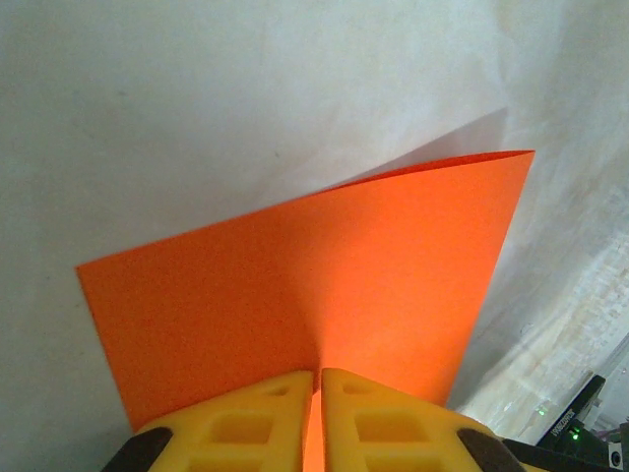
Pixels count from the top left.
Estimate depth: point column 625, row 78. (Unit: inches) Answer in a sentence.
The range from the camera to point column 625, row 78 is 5.6 inches.

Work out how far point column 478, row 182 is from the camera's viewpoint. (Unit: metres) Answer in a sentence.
The distance between the lens and point column 478, row 182 is 0.101 metres.

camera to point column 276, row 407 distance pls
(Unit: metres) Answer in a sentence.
The camera sees point column 276, row 407 at a depth of 0.071 metres.

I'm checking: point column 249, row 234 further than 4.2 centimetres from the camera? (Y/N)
Y

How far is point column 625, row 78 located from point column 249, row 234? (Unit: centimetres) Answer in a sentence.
The distance from point column 625, row 78 to point column 249, row 234 is 15.3 centimetres.

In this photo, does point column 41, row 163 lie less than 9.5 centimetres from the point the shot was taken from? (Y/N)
Y

